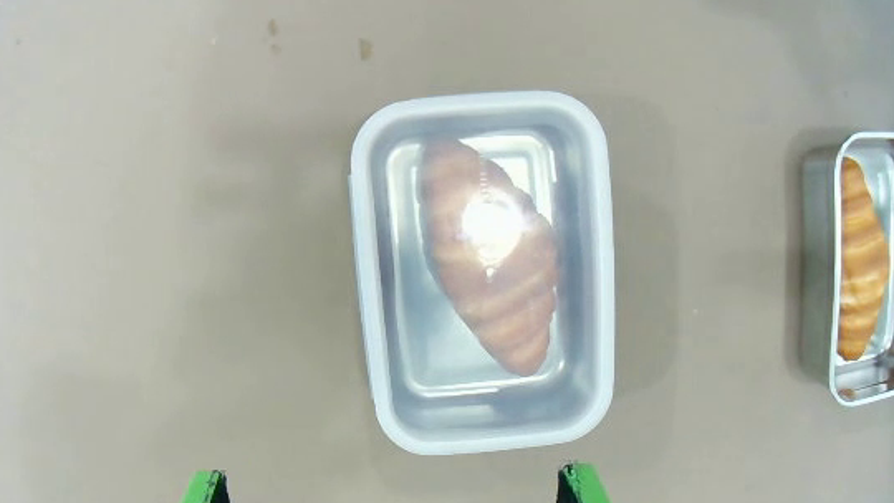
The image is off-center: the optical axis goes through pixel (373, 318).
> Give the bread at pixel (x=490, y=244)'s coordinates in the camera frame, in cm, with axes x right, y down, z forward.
(6.3, -4.0, 31.6)
